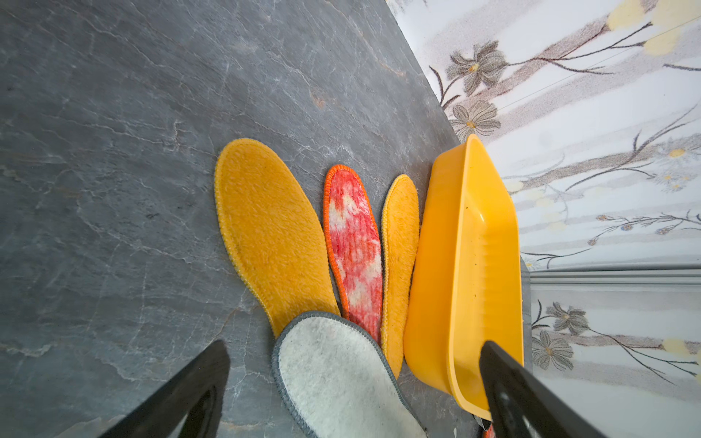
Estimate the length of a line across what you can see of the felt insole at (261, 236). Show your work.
True size ≈ 7.8 cm
Edge pixels: (226, 249), (317, 216)
Size in pixels = √((317 - 226)² + (249 - 216)²) = 97 px
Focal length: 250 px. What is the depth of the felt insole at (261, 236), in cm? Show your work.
Distance from the camera = focal length · true size / size in pixels = 250 · 7.8 / 97 = 20.1 cm
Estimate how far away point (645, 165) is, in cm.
49.0
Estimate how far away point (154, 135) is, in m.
0.153
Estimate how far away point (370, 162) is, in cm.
30.1
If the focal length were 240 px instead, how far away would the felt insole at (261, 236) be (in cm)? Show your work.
Distance from the camera = focal length · true size / size in pixels = 240 · 7.8 / 97 = 19.3 cm
